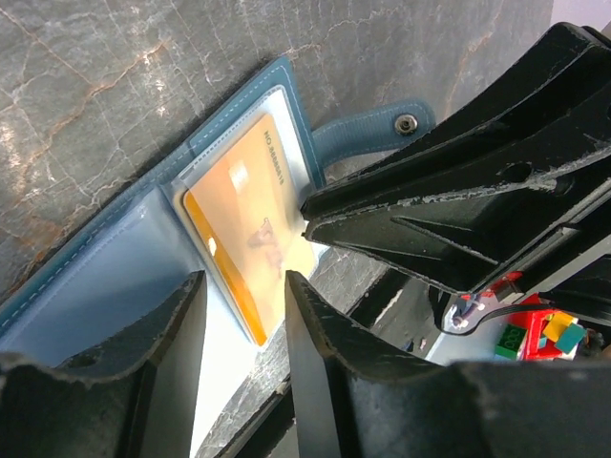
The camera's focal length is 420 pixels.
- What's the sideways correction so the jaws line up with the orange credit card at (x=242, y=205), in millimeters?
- 1 millimeter left
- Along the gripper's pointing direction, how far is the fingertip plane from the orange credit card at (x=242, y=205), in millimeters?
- 28 millimeters
